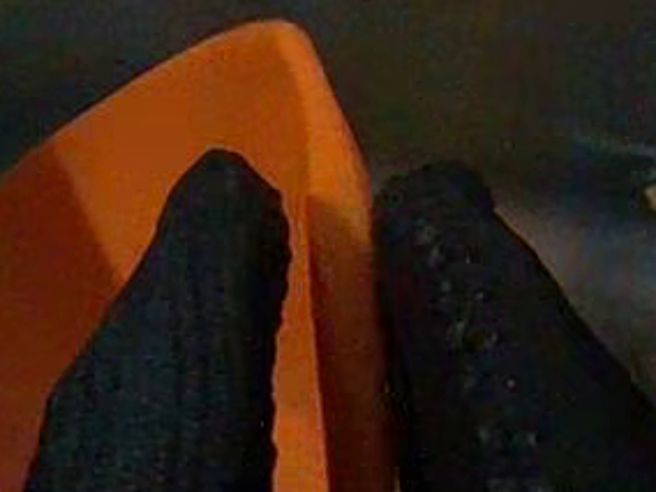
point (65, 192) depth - 20.6 cm.
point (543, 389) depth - 6.8 cm.
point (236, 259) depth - 7.9 cm.
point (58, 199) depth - 20.7 cm.
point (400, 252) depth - 8.6 cm.
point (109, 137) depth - 19.7 cm.
